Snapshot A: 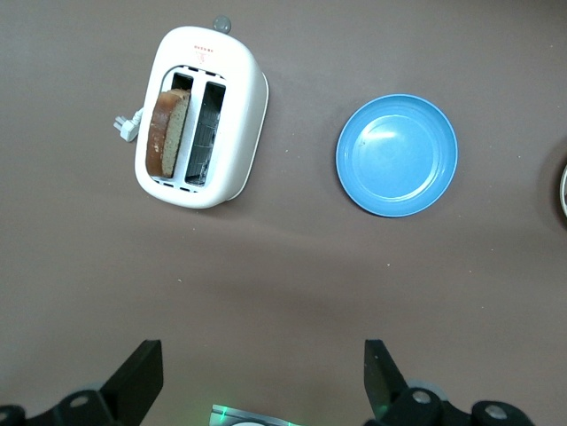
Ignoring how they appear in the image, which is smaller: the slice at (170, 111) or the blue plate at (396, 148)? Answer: slice
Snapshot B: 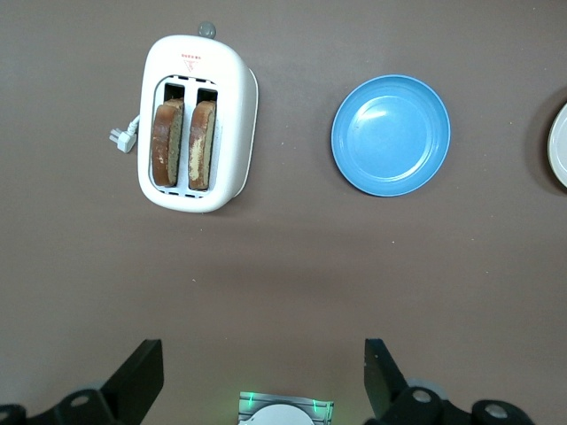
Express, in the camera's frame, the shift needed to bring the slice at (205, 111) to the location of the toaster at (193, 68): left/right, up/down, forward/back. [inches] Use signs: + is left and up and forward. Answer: [0.8, 2.3, 0.9]
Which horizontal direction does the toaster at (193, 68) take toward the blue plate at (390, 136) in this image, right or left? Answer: right
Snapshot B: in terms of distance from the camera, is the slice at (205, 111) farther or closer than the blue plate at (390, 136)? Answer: closer
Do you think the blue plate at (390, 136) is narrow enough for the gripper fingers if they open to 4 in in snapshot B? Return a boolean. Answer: False
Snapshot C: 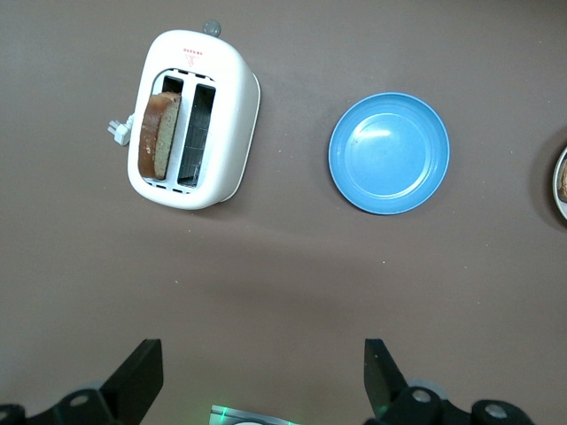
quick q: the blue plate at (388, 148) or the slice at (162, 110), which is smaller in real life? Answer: slice
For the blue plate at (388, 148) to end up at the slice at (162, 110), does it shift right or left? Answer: left
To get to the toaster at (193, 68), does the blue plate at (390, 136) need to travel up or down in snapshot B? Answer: up
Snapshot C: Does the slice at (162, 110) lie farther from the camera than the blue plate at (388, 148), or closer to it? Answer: closer
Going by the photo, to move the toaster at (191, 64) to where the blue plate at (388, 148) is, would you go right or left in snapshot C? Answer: right
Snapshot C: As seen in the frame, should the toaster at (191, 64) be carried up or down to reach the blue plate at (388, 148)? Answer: down
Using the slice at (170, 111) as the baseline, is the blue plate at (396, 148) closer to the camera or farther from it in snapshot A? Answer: farther
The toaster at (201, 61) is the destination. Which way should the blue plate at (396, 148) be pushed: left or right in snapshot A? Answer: left
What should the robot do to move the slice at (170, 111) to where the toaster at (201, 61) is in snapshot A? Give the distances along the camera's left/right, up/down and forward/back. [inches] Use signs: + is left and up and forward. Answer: [-1.0, 2.7, 1.2]
